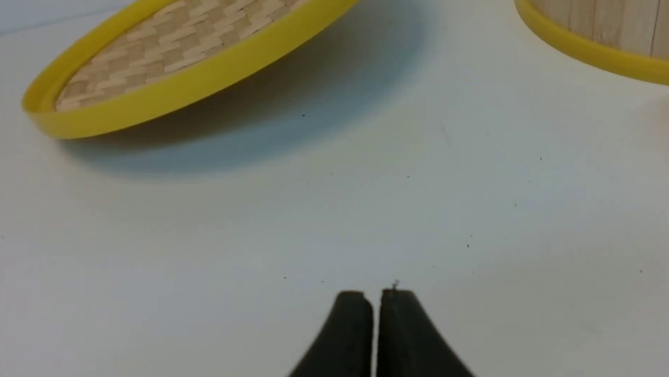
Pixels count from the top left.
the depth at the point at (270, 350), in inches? About 11 inches
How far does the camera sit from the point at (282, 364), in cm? About 27 centimeters
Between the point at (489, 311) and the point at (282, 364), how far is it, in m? About 0.09 meters
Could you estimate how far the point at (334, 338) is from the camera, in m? About 0.10 meters
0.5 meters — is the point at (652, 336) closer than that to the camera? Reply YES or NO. YES
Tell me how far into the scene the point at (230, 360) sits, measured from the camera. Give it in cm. About 27 centimeters
